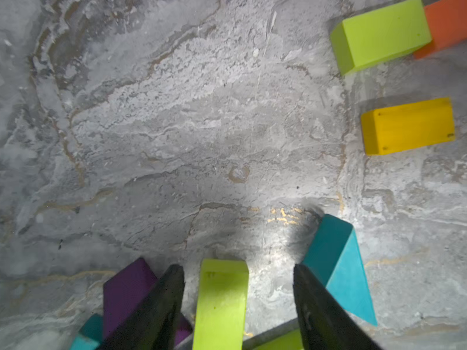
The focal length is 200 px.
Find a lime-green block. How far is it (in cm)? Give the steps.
Position in the image: (382, 34)
Endpoints: (333, 50), (426, 21)
Apparent span = sqrt((426 - 333)**2 + (50 - 21)**2) = 97 px
Real span ~ 6.4 cm
Depth = focal length * real span / apparent span = 200 * 6.4 / 97 = 13.2 cm
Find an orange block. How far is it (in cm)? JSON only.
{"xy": [458, 19], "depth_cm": 13.5}
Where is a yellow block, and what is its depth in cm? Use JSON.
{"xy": [405, 127], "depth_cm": 13.0}
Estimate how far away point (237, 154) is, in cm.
13.2
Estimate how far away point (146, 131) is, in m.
0.126
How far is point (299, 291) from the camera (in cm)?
9.5
